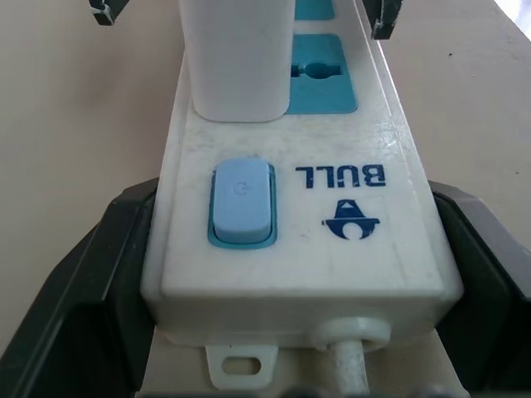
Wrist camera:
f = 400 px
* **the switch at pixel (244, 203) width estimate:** 0.011 m.
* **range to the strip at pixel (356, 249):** 0.071 m.
